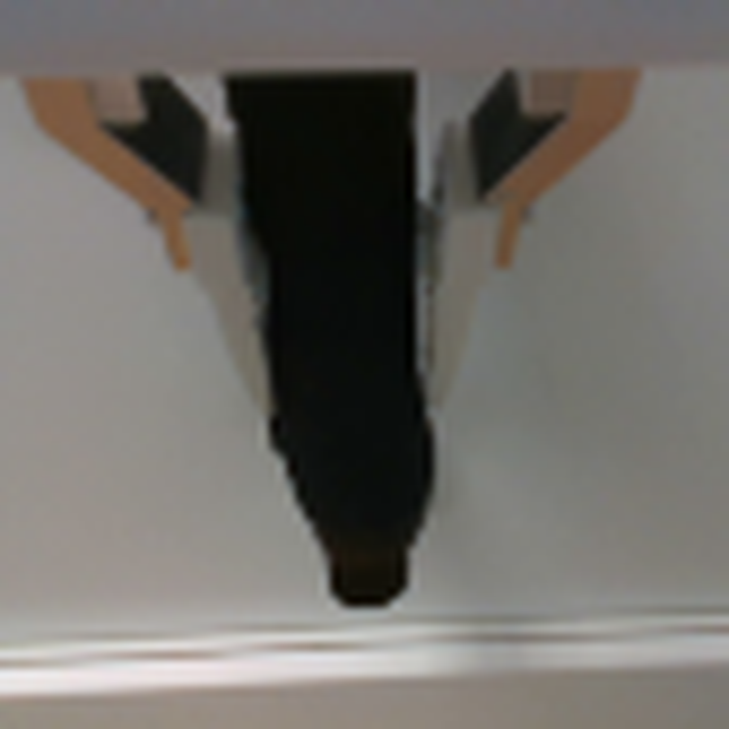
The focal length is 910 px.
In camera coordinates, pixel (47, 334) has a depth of 34.7 centimetres.
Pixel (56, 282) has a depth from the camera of 33.8 centimetres.
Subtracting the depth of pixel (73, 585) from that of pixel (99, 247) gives -6.0 centimetres.
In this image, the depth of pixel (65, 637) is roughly 40.1 centimetres.
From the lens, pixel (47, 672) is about 40.2 centimetres away.
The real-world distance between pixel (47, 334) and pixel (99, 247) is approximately 4.1 centimetres.
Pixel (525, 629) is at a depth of 40.6 centimetres.
